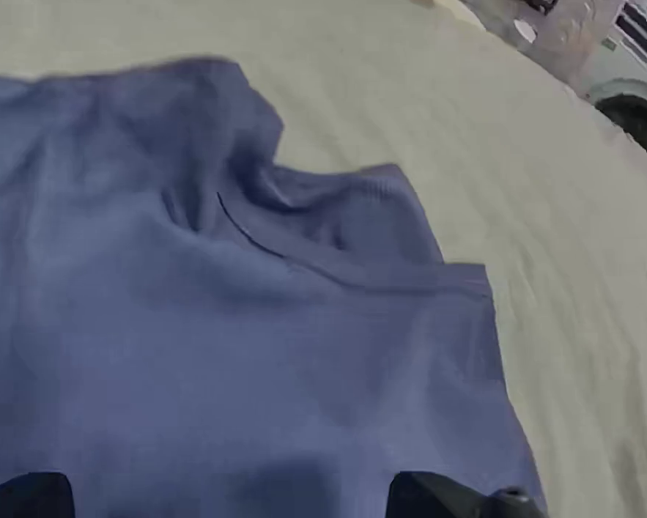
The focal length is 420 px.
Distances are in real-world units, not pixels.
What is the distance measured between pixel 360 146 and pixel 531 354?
169 mm

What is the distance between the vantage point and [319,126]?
0.269 meters

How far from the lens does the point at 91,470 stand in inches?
4.33

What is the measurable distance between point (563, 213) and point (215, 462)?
36.3 cm

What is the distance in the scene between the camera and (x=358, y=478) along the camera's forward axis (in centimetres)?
14.8

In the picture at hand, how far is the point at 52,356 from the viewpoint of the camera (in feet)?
0.408

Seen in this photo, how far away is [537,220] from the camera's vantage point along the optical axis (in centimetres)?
32.3

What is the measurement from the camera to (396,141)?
296 millimetres

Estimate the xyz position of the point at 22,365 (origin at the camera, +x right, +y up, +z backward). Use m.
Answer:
(-0.105, -0.038, -0.117)

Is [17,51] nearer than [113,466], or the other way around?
[113,466]

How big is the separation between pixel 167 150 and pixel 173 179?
0.017m

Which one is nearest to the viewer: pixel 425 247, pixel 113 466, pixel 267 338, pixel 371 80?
pixel 113 466

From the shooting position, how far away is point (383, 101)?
328mm

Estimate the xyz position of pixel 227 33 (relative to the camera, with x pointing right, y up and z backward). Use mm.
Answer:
(-69, 186, -305)

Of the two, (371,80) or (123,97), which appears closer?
(123,97)

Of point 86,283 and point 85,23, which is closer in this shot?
point 86,283

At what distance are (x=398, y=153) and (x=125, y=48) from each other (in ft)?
0.672

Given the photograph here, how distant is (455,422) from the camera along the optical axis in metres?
0.184

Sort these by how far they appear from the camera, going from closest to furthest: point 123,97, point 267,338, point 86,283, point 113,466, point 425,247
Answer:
point 113,466, point 86,283, point 267,338, point 123,97, point 425,247

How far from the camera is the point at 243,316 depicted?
16.9 cm

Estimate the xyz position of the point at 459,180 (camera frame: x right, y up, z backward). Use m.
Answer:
(0.102, 0.058, -0.301)

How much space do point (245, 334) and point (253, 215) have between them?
0.208 feet

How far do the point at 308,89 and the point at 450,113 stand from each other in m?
0.151
